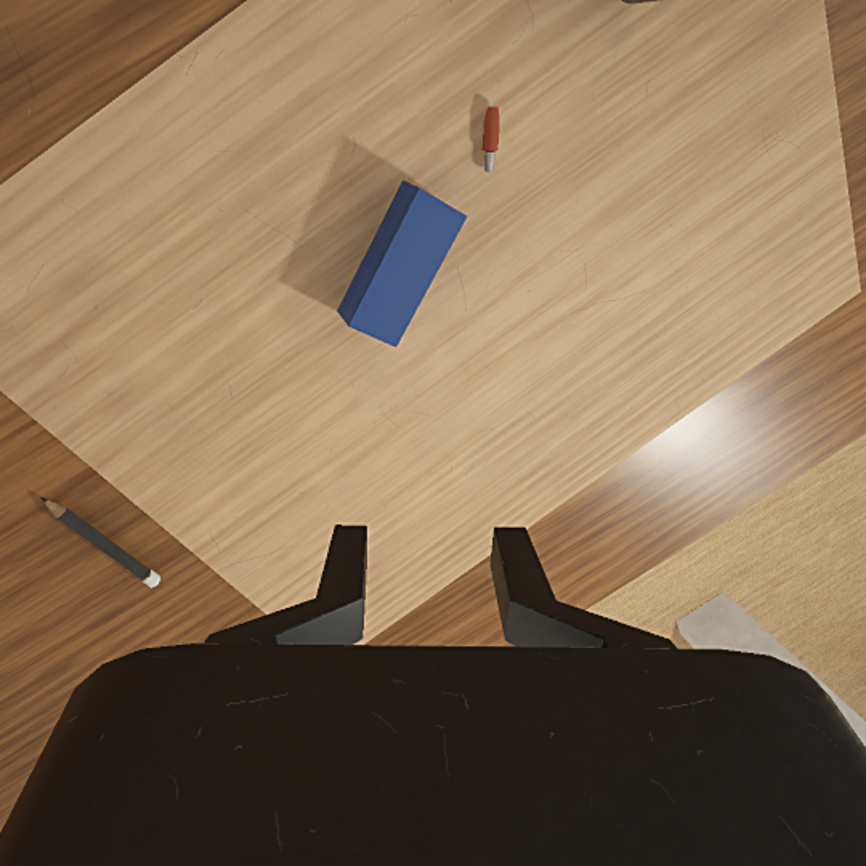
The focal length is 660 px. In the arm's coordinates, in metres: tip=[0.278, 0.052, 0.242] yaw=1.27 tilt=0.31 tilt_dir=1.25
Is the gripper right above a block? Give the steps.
Block: at (400, 263)
Where the gripper would land: (269, 270)
Gap right in the image ≈ 0.066 m
Gap up in the image ≈ 0.006 m
Image right, in the arm's axes = (cos(yaw), sin(yaw)) = (cos(1.27), sin(1.27)) = (0.296, 0.955)
Image up, in the arm's axes = (-sin(yaw), cos(yaw)) = (-0.955, 0.296)
Move = gap right × image right + gap up × image up = 0.066 × (0.296, 0.955) + 0.006 × (-0.955, 0.296) = (0.014, 0.065) m
Target = tip + move = (0.278, 0.052) + (0.014, 0.065) = (0.292, 0.117) m
Length of the move = √(0.014² + 0.065²) = 0.066 m
Lined up (within 0.02 m)? 0.066 ≥ 0.02, so no
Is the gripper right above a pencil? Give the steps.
Pencil: at (103, 542)
Where the gripper would land: (269, 270)
Gap right in the image ≈ -0.115 m
Gap up in the image ≈ -0.157 m
Image right, in the arm's axes = (cos(yaw), sin(yaw)) = (cos(1.27), sin(1.27)) = (0.296, 0.955)
Image up, in the arm's axes = (-sin(yaw), cos(yaw)) = (-0.955, 0.296)
Move = gap right × image right + gap up × image up = -0.115 × (0.296, 0.955) + (-0.157) × (-0.955, 0.296) = (0.116, -0.156) m
Target = tip + move = (0.278, 0.052) + (0.116, -0.156) = (0.394, -0.104) m
Length of the move = √(0.116² + (-0.156)²) = 0.194 m
Lined up (within 0.02 m)? 0.194 ≥ 0.02, so no
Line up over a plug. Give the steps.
Plug: at (491, 137)
Where the gripper would land: (269, 270)
Gap right in the image ≈ 0.124 m
Gap up in the image ≈ 0.067 m
Image right, in the arm's axes = (cos(yaw), sin(yaw)) = (cos(1.27), sin(1.27)) = (0.296, 0.955)
Image up, in the arm's axes = (-sin(yaw), cos(yaw)) = (-0.955, 0.296)
Move = gap right × image right + gap up × image up = 0.124 × (0.296, 0.955) + 0.067 × (-0.955, 0.296) = (-0.027, 0.138) m
Target = tip + move = (0.278, 0.052) + (-0.027, 0.138) = (0.251, 0.190) m
Length of the move = √((-0.027)² + 0.138²) = 0.141 m
Lined up already (within 0.02 m)? 0.141 ≥ 0.02, so no
